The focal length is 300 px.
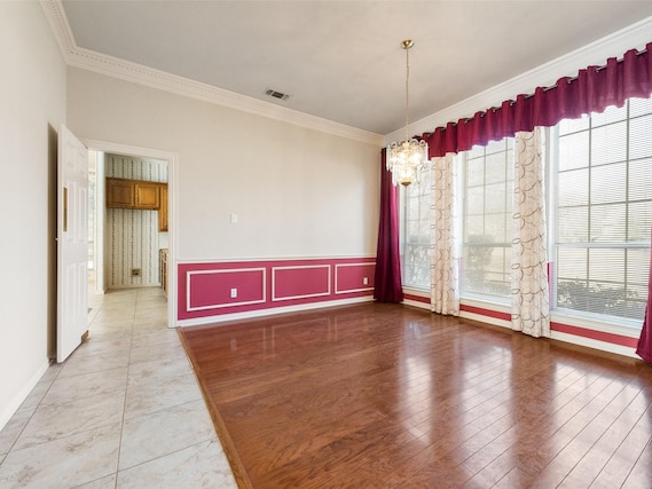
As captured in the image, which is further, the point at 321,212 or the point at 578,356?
the point at 321,212

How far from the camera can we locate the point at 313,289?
4.88 m

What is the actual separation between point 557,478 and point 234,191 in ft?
13.4

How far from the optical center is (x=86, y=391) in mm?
2237

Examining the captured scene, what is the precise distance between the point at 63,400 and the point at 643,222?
5006 mm

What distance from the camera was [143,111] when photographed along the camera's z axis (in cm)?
361

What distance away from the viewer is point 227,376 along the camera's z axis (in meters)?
2.48

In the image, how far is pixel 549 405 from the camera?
6.47 feet

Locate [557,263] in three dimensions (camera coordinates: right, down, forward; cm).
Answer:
(269, 23, 336)

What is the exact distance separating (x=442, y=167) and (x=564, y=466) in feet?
12.3

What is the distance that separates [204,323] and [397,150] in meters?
3.18

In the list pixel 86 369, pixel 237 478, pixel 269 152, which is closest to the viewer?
pixel 237 478

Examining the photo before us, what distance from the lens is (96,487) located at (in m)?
1.37

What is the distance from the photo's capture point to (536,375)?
2430 mm

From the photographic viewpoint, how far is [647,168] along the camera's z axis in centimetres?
271

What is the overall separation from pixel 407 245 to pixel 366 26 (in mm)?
3529

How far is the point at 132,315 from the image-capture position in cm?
440

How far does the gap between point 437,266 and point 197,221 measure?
343 centimetres

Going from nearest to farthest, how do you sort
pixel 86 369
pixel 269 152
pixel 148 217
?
pixel 86 369
pixel 269 152
pixel 148 217

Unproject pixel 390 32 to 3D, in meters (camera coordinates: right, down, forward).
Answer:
(0.61, -2.00, 2.80)

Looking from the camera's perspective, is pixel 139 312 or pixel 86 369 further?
pixel 139 312

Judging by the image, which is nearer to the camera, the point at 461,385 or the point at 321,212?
the point at 461,385

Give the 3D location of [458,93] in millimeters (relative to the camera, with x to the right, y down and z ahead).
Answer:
(1778, -2016, 3922)
